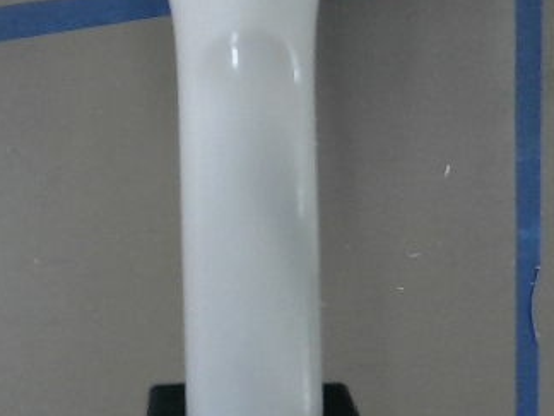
Is it more than 3.7 inches from the camera to the spot at pixel 134,84? Write 1 for yes and 0 for no.
=> 1
Distance from camera: which is greater, the spot at pixel 377,71 or the spot at pixel 194,65?
=> The spot at pixel 377,71.
What's the camera depth reading for the spot at pixel 265,327? A rough figure will do.
=> Approximately 5 inches.
So how far away from us is the spot at pixel 137,290 in this picture? A rough figure will do.
=> Approximately 10 inches.
Where along the depth axis is the spot at pixel 82,108, counting from the camera? A rough figure will do.
=> Approximately 9 inches.
Compute the depth of the spot at pixel 141,103 in camera coordinates. A rough figure will do.
=> Approximately 9 inches.
